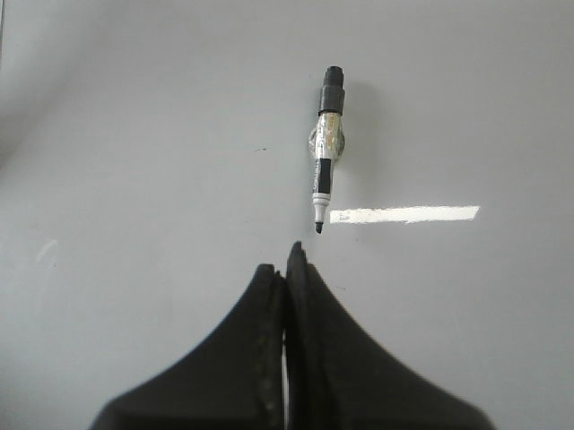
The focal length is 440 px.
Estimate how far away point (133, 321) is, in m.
0.35
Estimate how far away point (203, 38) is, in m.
0.39
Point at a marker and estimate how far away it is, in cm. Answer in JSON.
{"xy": [326, 139], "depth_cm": 34.6}
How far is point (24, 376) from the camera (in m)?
0.35
